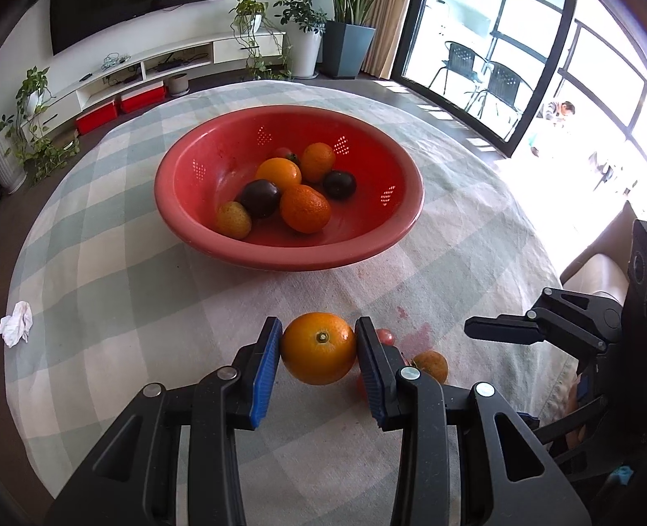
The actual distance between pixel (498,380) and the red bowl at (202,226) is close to nine inches.
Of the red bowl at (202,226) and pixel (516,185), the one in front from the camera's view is the red bowl at (202,226).
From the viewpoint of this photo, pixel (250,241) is seven inches away.
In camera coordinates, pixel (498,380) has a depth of six inches.
